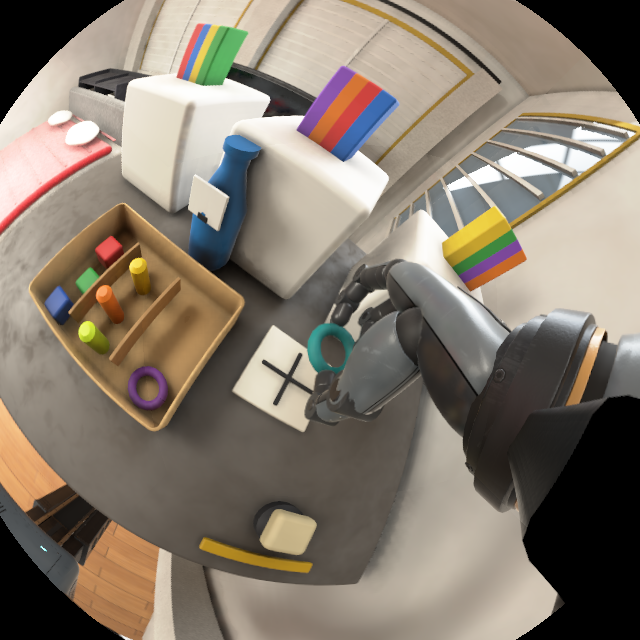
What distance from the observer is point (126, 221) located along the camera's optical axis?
201 millimetres

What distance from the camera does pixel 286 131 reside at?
168mm

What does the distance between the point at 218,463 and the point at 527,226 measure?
77.8 cm

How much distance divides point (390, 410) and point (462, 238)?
277 millimetres

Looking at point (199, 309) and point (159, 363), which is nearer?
point (159, 363)

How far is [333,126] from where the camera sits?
167 mm

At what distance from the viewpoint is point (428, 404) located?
0.399 m

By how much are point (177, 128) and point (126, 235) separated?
0.155 metres

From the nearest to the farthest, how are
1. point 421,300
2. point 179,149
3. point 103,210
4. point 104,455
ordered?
point 421,300
point 104,455
point 179,149
point 103,210

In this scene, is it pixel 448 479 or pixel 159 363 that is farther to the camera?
pixel 448 479

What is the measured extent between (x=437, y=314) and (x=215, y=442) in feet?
0.776

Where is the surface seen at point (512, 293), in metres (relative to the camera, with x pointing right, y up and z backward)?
(0.404, 0.056, -0.351)

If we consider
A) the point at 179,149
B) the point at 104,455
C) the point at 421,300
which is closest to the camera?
the point at 421,300

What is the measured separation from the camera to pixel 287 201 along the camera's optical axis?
19.1 centimetres

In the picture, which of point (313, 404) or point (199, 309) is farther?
point (199, 309)

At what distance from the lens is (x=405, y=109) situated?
3.731 feet

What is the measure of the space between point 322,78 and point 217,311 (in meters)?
2.179

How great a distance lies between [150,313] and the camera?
0.176m

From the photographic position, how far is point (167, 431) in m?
0.174

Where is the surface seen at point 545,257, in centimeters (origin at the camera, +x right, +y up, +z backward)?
(47.9, 13.3, -29.5)

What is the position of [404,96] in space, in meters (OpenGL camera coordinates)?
(0.657, 1.739, -1.050)

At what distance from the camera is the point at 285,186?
179 mm

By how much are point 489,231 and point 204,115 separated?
13.32 inches
